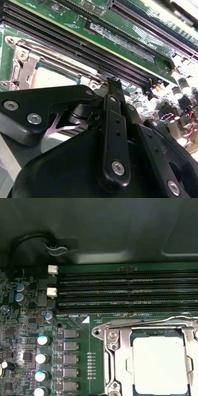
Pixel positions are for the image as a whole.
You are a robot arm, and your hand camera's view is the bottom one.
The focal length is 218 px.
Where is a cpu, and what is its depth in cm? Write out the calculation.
Pixel: (158, 365)
Opposite edges: (159, 336), (161, 394)
Apparent span = sqrt((161 - 159)^2 + (394 - 336)^2) = 58 px
Actual span ≈ 4.4 cm
Depth = focal length * actual span / apparent span = 218 * 4.4 / 58 = 16.5 cm
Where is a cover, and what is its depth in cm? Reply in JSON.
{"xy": [123, 366], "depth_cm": 16.8}
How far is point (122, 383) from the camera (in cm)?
16.5
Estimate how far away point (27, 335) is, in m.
0.186
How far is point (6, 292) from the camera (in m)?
0.198
